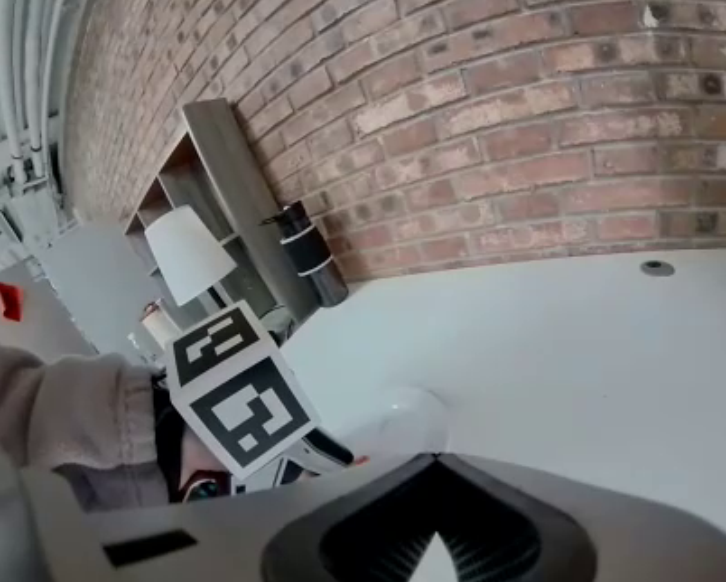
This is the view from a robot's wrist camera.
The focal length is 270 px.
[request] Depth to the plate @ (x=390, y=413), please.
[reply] Measured from the camera, the plate @ (x=390, y=413) is 30.6 cm away.
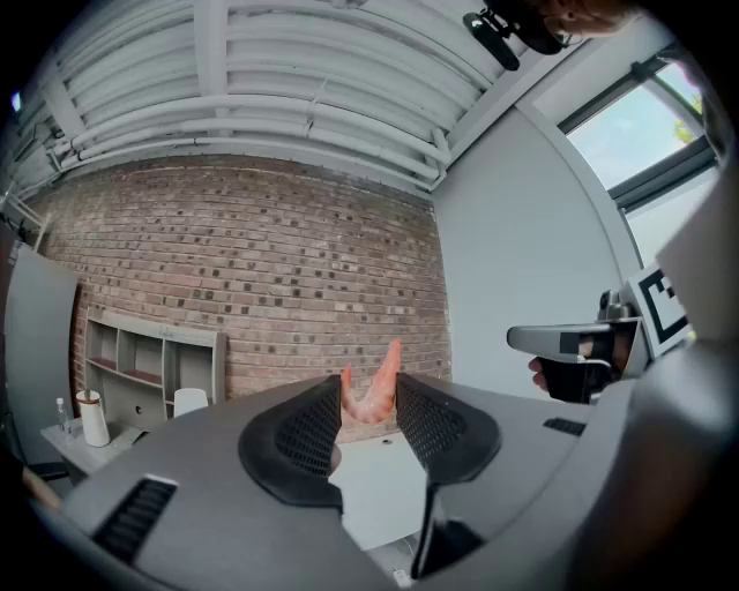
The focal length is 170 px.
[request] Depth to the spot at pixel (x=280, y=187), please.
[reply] Measured from the camera, the spot at pixel (x=280, y=187) is 96.4 cm away.
